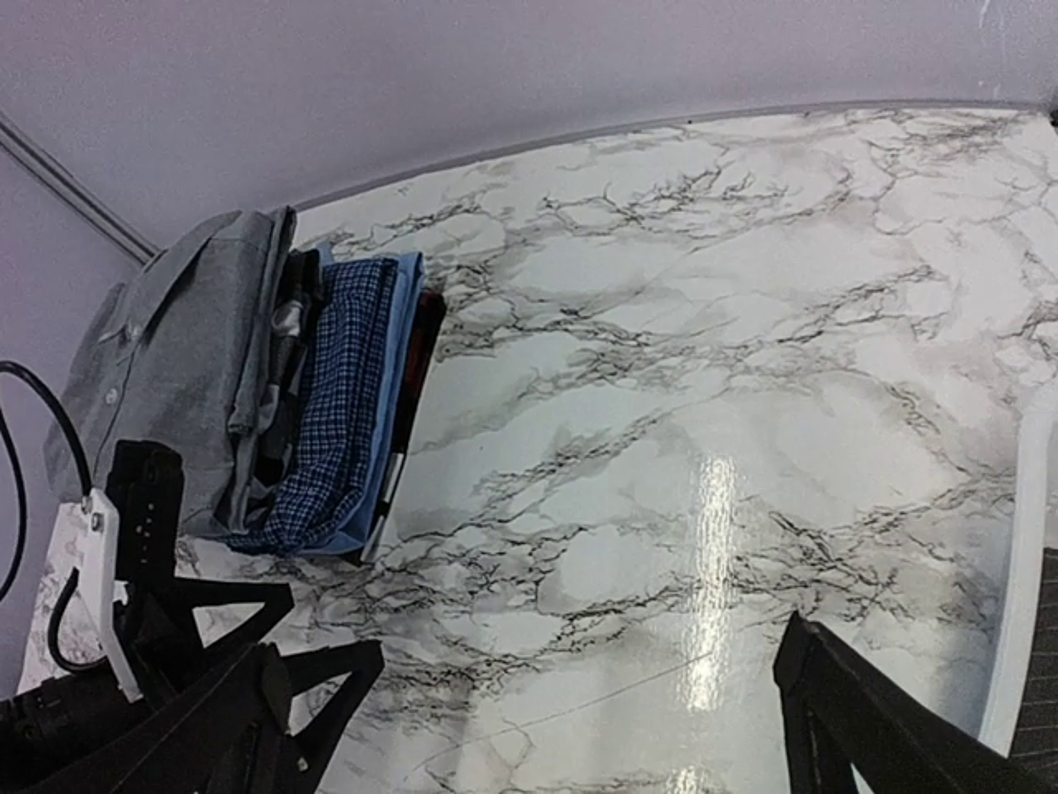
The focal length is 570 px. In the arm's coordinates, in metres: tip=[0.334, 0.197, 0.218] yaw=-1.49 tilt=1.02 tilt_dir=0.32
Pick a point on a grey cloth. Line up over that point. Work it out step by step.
Grey cloth: at (171, 364)
Spot straight below the gripper: (666, 678)
Gap right in the picture ≈ -0.267 m
Gap up in the picture ≈ 0.178 m
Picture right, in the arm's axes = (cos(yaw), sin(yaw)) = (cos(-1.49), sin(-1.49)) = (0.081, -0.997)
Picture up, in the arm's axes = (-sin(yaw), cos(yaw)) = (0.997, 0.081)
Move = gap right · picture right + gap up · picture up = -0.267 · (0.081, -0.997) + 0.178 · (0.997, 0.081) = (0.156, 0.281) m
New position = tip + move = (0.334, 0.197) + (0.156, 0.281) = (0.490, 0.478) m
Distance to move = √(0.156² + 0.281²) = 0.321 m
Lined up already (within 0.02 m)? 0.321 ≥ 0.02, so no
